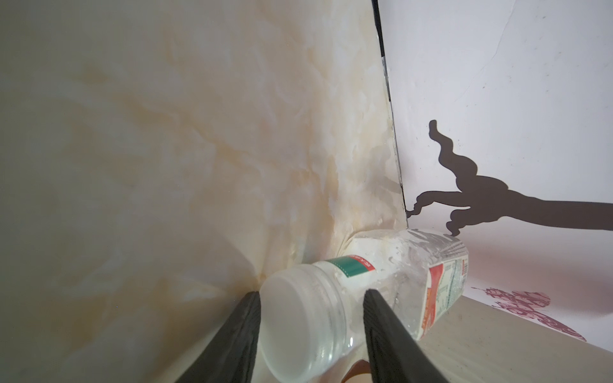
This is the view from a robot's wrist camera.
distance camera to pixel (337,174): 141 millimetres
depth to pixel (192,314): 79 millimetres
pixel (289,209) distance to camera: 110 millimetres
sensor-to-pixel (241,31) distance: 74 millimetres
